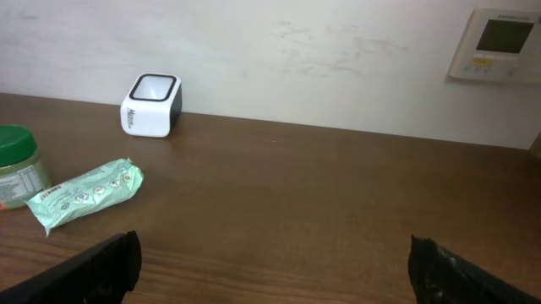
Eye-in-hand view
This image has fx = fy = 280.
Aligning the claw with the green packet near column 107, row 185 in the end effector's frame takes 19.8 centimetres left and 10.5 centimetres down.
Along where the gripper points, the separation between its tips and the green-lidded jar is 20.4 centimetres.
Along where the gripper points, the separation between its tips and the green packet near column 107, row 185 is 21.3 centimetres.
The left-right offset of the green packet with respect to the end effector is 19.8 centimetres left.
